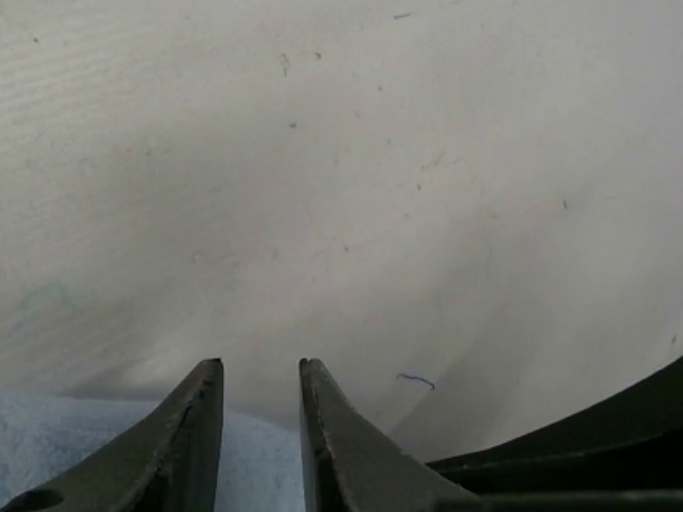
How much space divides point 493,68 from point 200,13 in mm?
148

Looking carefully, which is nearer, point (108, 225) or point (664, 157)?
point (108, 225)

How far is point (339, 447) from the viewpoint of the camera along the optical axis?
91 millimetres

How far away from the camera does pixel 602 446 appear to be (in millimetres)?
176

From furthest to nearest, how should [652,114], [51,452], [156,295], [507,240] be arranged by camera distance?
[652,114]
[507,240]
[156,295]
[51,452]

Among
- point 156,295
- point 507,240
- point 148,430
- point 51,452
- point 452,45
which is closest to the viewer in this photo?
point 148,430

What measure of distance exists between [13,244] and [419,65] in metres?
0.167

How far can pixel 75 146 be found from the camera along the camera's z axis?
0.159 metres

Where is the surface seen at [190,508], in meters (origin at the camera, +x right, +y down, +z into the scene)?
(-0.025, 0.041, 0.099)

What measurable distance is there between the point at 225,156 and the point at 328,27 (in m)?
0.064

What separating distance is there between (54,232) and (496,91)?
0.671 ft

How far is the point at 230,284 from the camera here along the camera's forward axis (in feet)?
0.633

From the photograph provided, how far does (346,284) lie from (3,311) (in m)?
0.116

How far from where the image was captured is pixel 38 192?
154mm

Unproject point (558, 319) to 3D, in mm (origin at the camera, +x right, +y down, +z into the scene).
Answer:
(111, 33, 326)

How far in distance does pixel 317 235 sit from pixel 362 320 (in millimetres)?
38

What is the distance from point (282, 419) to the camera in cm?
20.8

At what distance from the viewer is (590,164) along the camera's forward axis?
1.123 ft

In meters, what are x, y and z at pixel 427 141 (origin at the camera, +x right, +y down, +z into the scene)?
(0.034, -0.046, 0.253)

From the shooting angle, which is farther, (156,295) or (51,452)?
(156,295)

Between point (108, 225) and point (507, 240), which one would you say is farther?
point (507, 240)

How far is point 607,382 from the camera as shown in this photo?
365 millimetres

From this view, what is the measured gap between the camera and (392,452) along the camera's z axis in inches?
3.56
